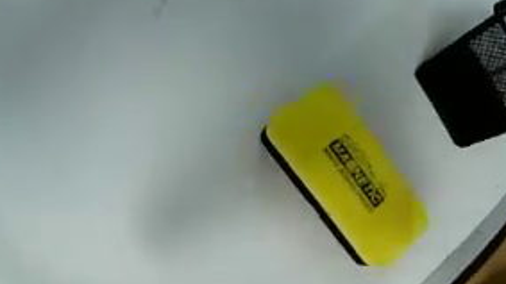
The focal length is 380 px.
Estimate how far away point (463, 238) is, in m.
0.257
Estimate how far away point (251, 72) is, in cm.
23.3
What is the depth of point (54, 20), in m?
0.206
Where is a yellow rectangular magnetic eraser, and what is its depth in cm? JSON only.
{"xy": [335, 161], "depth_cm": 21.1}
